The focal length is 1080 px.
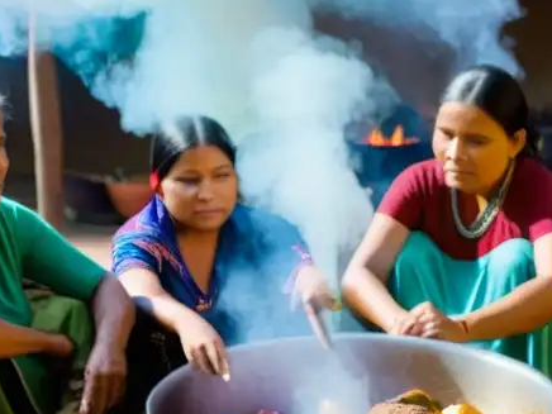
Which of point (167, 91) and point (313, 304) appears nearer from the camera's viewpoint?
point (313, 304)

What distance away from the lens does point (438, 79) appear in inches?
423

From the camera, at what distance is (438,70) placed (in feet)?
35.3

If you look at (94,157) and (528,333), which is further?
(94,157)

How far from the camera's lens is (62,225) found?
27.1 feet

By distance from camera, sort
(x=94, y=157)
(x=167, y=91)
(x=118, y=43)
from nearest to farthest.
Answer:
(x=167, y=91), (x=118, y=43), (x=94, y=157)

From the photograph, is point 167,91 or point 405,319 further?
point 167,91

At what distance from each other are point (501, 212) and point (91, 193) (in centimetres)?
528

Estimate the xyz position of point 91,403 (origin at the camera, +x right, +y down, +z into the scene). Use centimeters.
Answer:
(-56, 60, 336)

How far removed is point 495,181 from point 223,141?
990 millimetres

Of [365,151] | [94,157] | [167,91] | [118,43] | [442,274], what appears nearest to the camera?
[442,274]

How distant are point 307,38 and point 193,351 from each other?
567 cm

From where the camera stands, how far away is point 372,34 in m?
10.6

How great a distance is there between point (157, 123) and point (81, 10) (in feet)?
11.7

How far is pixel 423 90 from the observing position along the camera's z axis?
35.1 ft

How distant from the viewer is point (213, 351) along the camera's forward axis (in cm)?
313

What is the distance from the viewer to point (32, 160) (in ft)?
35.9

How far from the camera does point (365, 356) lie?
337 centimetres

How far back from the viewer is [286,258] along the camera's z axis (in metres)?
3.84

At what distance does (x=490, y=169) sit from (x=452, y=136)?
7.4 inches

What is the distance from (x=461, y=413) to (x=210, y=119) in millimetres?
1333

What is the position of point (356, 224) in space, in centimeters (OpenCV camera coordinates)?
(41, 9, 548)

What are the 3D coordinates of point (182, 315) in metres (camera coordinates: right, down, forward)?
(-0.29, 0.34, 3.43)
